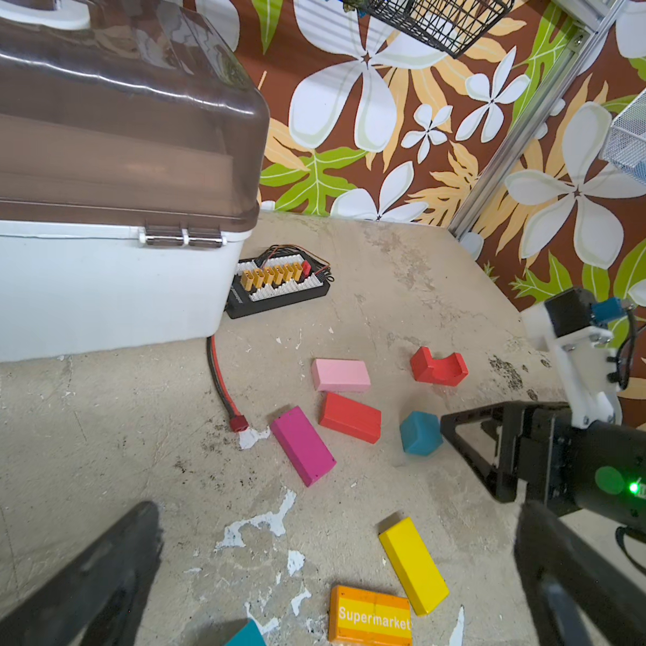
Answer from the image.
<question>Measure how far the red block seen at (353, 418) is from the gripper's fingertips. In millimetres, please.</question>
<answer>263 mm from the fingertips.</answer>
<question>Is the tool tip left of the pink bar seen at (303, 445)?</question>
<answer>Nope.</answer>
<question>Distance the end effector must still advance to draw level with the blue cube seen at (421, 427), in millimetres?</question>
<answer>The blue cube seen at (421, 427): 216 mm.</answer>
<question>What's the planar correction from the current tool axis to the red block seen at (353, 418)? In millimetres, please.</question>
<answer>The gripper should go 18 mm to the right and 152 mm down.</answer>
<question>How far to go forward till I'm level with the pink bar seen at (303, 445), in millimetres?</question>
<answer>Approximately 175 mm.</answer>
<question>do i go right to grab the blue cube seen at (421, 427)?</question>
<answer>Yep.</answer>
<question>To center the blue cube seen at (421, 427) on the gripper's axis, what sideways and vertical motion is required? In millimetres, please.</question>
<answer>The in-plane displacement from the gripper axis to the blue cube seen at (421, 427) amounts to 87 mm to the right and 165 mm down.</answer>
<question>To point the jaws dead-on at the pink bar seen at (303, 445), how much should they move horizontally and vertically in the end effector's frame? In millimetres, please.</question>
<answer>Aligning the claw with the pink bar seen at (303, 445) in the gripper's own frame takes 28 mm to the left and 146 mm down.</answer>
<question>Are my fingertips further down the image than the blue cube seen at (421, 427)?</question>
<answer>Yep.</answer>
